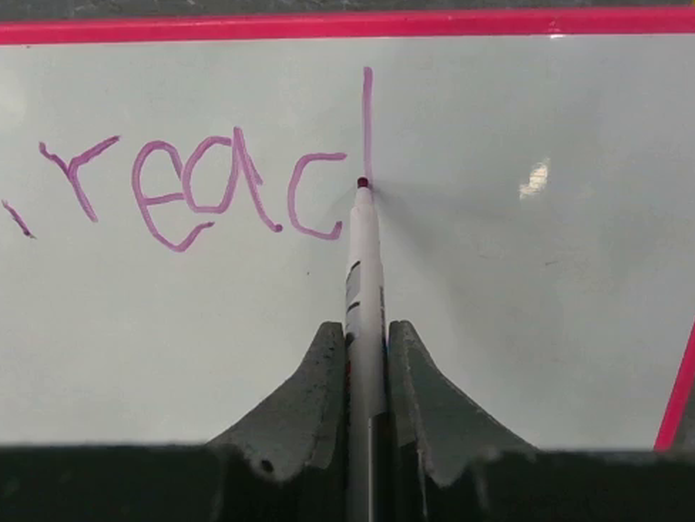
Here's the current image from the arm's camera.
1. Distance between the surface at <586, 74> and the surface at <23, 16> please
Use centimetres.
45.3 cm
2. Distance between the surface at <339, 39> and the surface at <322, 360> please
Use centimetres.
8.8 cm
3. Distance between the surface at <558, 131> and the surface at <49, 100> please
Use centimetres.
14.8 cm
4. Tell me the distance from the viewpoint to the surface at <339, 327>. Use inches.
5.4 in
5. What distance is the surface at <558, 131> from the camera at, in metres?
0.163 m
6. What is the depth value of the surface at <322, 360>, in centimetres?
11.4 cm
